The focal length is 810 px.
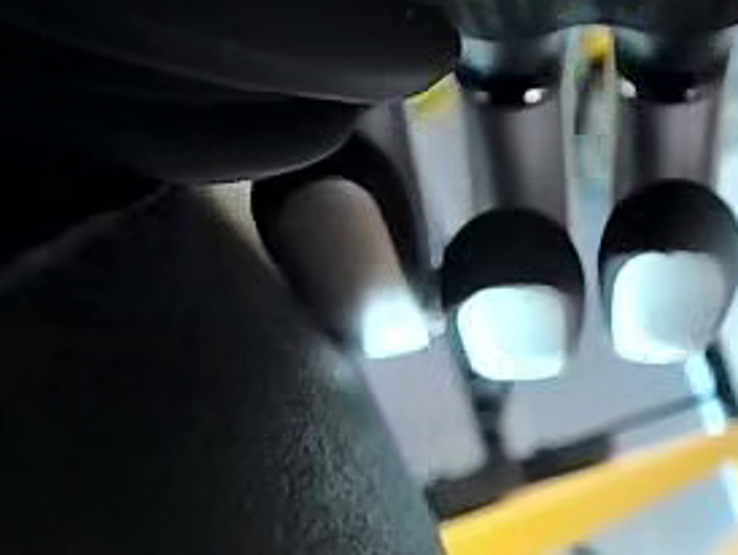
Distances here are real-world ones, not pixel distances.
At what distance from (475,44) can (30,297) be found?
0.057 m

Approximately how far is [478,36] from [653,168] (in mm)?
29

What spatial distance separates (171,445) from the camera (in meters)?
0.091

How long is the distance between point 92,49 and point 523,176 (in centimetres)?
6.2

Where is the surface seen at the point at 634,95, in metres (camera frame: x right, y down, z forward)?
(0.033, -0.023, 0.101)

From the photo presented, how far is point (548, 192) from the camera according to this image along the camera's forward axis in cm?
11.4

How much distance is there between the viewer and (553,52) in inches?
4.11

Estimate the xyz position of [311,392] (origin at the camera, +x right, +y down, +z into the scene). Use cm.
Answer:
(-0.7, 1.4, 9.9)

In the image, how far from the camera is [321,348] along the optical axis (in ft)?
0.335

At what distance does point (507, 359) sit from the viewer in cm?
11.2

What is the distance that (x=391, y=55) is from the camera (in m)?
0.073

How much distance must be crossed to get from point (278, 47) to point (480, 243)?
0.160ft

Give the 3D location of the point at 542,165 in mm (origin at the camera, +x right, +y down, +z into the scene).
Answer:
(24, -15, 112)

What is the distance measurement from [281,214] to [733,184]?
6.3cm

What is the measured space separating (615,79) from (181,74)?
57 mm

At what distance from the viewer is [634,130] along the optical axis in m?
0.104

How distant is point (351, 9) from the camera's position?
0.068m

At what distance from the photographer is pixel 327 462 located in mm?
99
